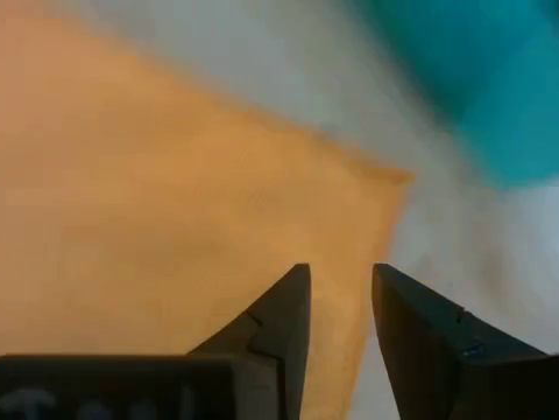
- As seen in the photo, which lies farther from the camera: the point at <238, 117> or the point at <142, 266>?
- the point at <238, 117>
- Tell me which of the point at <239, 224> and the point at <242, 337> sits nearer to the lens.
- the point at <242, 337>
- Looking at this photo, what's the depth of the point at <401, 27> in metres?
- approx. 0.187 metres
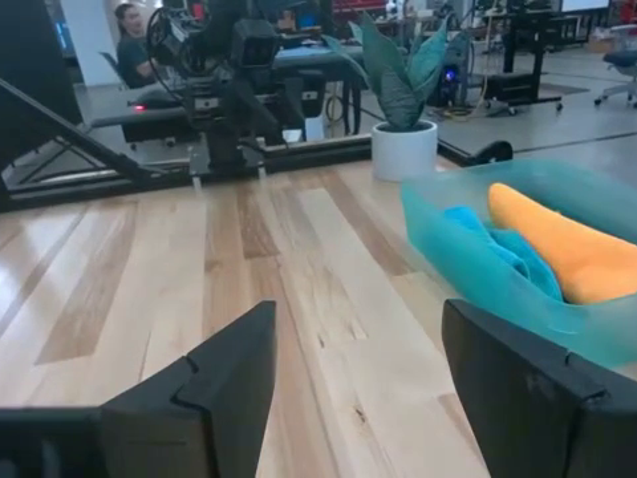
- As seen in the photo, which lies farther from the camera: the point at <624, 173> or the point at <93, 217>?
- the point at <624, 173>
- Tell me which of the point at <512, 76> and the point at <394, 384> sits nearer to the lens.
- the point at <394, 384>
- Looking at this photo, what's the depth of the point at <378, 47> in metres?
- approx. 0.539 metres
